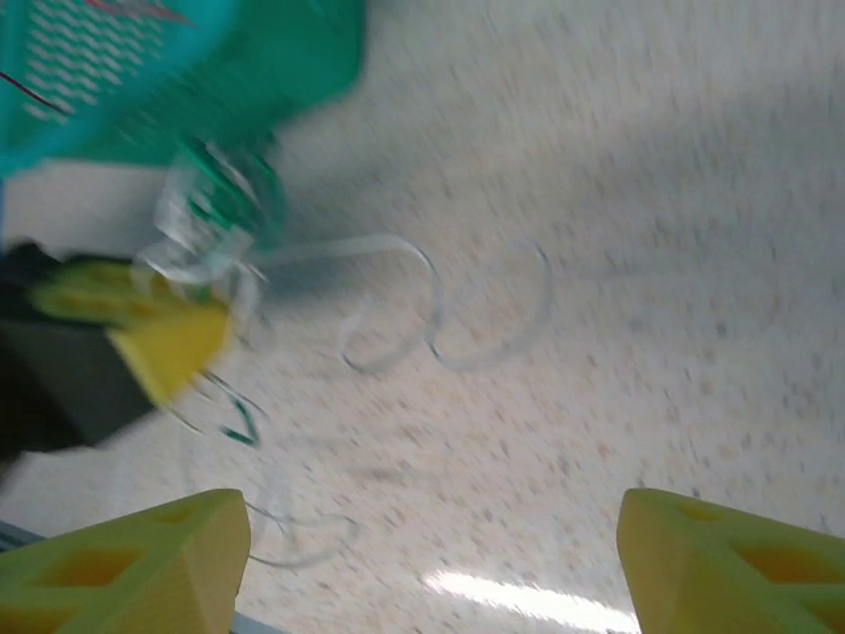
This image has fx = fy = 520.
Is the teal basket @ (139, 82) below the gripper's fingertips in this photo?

no

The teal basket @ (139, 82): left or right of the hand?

left

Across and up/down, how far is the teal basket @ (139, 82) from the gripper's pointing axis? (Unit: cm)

left 12.3, up 6.7

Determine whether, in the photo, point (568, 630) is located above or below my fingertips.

below

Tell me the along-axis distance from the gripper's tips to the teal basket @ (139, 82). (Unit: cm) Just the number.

17.0

